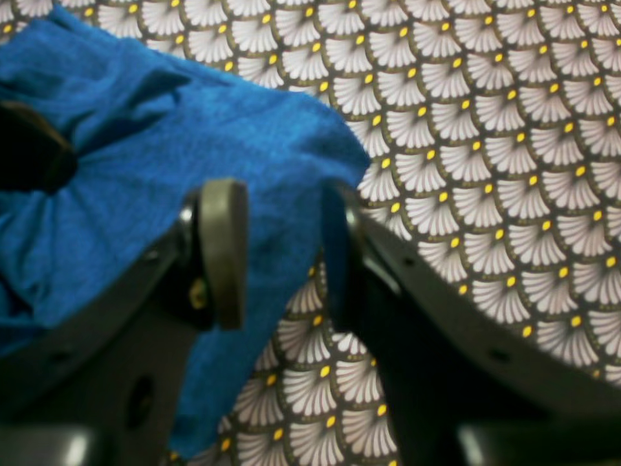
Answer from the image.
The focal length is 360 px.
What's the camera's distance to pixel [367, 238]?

3 in

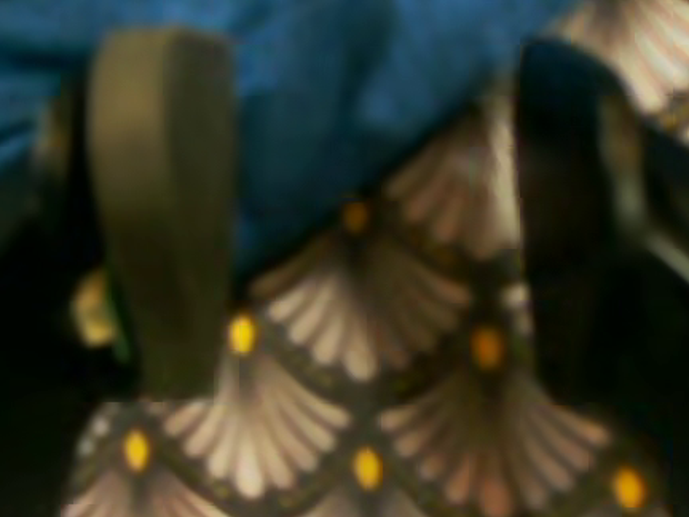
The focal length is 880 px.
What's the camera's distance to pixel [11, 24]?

6 in

